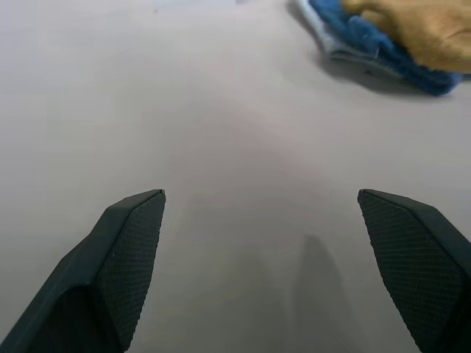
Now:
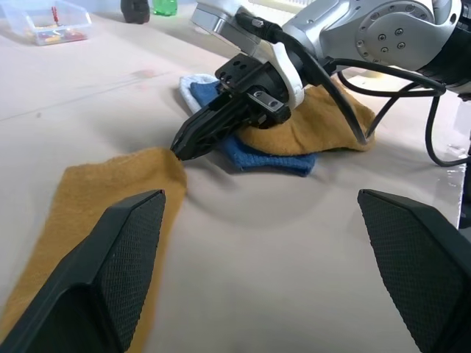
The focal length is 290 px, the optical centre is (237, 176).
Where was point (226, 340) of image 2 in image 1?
[329, 237]
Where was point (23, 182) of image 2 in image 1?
[136, 69]
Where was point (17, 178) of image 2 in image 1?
[131, 66]
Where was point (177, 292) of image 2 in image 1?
[278, 181]
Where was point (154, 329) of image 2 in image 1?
[251, 208]
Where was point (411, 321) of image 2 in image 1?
on the gripper
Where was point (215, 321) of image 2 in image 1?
[319, 216]
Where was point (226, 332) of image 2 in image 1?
[330, 229]
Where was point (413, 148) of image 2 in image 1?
out of view
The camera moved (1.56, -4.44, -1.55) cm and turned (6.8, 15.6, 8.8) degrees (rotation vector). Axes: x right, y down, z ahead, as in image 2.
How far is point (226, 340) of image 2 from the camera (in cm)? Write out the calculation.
Same point in image 1: (329, 237)
Lens distortion: small
With the camera's turn undone = (329, 237) rotated by (-6.8, -15.6, -8.8) degrees = (259, 261)
Parallax in y = 261 - 340 = -79 px
Pixels from centre = 261 - 176 = 85 px
Depth = (focal length * move down - pixels from centre * move ahead) / parallax = (290 * (-4.44) - 85 * (-1.55)) / (-79) = (-1287.6 - (-131.75)) / (-79) = -1155.85 / (-79) = 14.6 cm
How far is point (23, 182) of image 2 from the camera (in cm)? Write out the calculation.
Same point in image 1: (136, 69)
Lens distortion: too large to triangulate
Depth ≈ 21.4 cm
